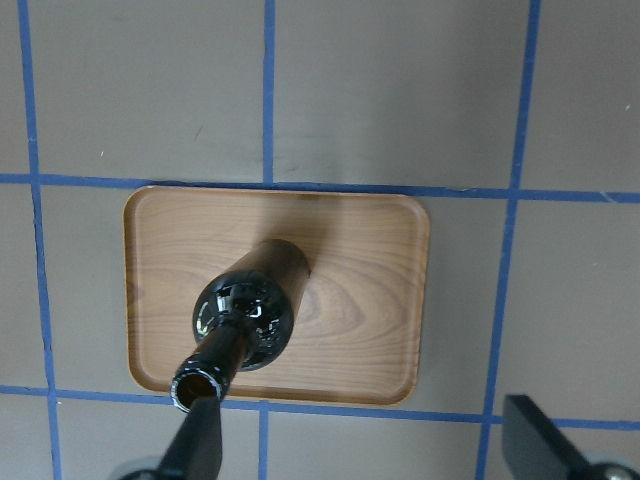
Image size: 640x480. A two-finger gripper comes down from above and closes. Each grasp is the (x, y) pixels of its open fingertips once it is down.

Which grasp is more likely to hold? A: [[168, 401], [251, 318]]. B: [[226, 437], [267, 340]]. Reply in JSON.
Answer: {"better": "A", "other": "slips"}

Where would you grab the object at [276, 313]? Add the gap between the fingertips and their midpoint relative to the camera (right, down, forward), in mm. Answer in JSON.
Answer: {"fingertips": [[183, 318], [264, 381]], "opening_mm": 62, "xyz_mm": [-61, 68, 283]}

